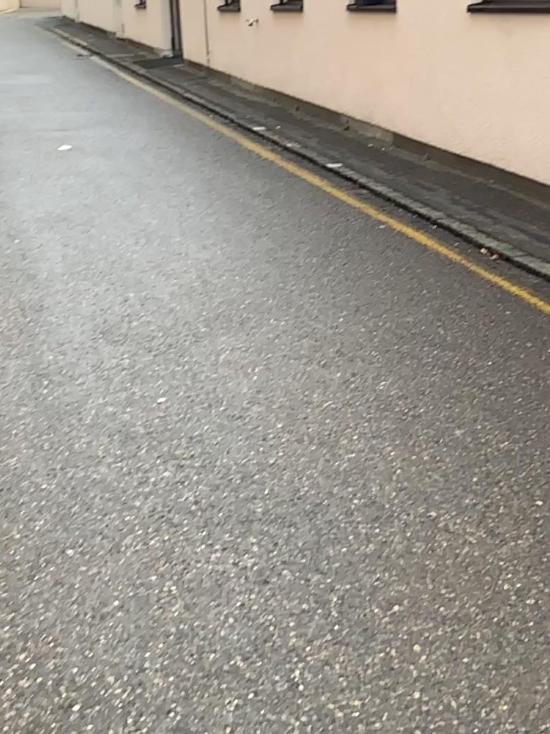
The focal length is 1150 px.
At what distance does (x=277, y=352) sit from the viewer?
4.72 meters

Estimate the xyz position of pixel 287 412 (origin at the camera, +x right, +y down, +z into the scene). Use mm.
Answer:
(46, 163, 4140)

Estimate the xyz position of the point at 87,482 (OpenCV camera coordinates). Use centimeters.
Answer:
(-58, 36, 359)

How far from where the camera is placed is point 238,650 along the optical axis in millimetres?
2719

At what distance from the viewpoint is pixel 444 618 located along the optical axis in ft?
9.32

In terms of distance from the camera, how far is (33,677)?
2.61 m

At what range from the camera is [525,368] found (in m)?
4.53

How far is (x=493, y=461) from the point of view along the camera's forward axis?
373 cm

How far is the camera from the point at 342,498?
3.49 metres

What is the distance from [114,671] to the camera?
8.65 ft

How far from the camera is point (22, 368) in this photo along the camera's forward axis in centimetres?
452
